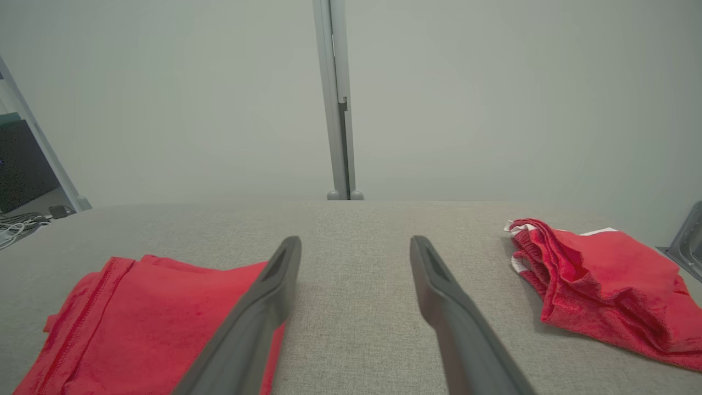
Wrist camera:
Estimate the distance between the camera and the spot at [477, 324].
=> 6.8 centimeters
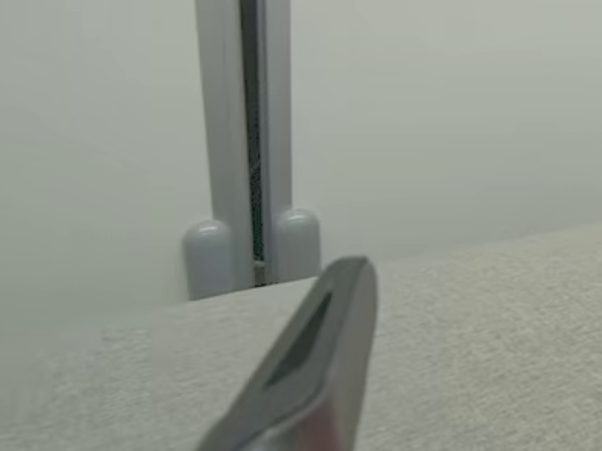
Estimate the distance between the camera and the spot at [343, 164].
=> 69.9 centimeters
